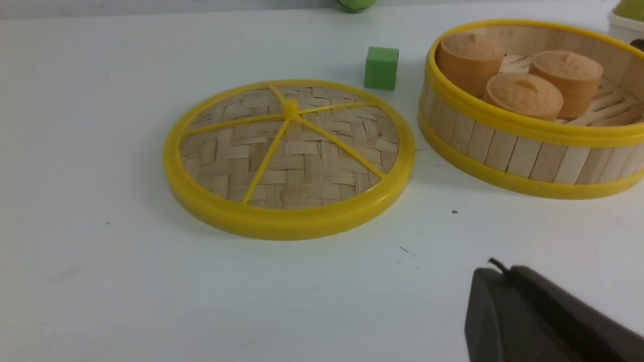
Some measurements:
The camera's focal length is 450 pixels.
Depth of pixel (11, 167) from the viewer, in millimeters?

395 mm.

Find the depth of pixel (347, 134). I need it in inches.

15.2 in.

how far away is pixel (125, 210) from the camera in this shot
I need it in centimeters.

35.6 cm.

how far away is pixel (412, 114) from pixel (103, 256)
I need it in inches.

12.4 in.

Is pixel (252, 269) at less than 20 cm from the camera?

No.

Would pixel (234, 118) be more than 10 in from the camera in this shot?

Yes.

